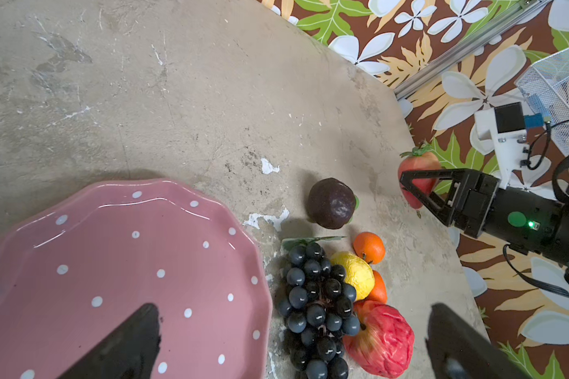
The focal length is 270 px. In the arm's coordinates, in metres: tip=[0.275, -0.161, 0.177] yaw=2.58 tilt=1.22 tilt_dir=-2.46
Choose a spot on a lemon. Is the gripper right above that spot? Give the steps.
Lemon: at (361, 277)
Where the gripper would land: (142, 350)
Gap right in the picture ≈ 0.199 m
Gap up in the picture ≈ 0.071 m
Picture right, in the arm's axes = (cos(yaw), sin(yaw)) = (cos(2.58), sin(2.58)) = (-0.846, 0.533)
Picture up, in the arm's axes = (-sin(yaw), cos(yaw)) = (-0.533, -0.846)
Move = gap right · picture right + gap up · picture up = 0.199 · (-0.846, 0.533) + 0.071 · (-0.533, -0.846) = (-0.206, 0.046) m
New position = tip + move = (0.275, -0.161) + (-0.206, 0.046) = (0.069, -0.115) m
Distance to move = √((-0.206)² + 0.046²) = 0.211 m
Lined up (within 0.02 m)? 0.211 ≥ 0.02, so no
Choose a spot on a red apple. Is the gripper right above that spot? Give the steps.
Red apple: at (380, 347)
Where the gripper would land: (142, 350)
Gap right in the picture ≈ 0.209 m
Gap up in the picture ≈ 0.008 m
Picture right, in the arm's axes = (cos(yaw), sin(yaw)) = (cos(2.58), sin(2.58)) = (-0.846, 0.533)
Picture up, in the arm's axes = (-sin(yaw), cos(yaw)) = (-0.533, -0.846)
Move = gap right · picture right + gap up · picture up = 0.209 · (-0.846, 0.533) + 0.008 · (-0.533, -0.846) = (-0.181, 0.105) m
New position = tip + move = (0.275, -0.161) + (-0.181, 0.105) = (0.094, -0.056) m
Distance to move = √((-0.181)² + 0.105²) = 0.209 m
Lined up (within 0.02 m)? 0.209 ≥ 0.02, so no
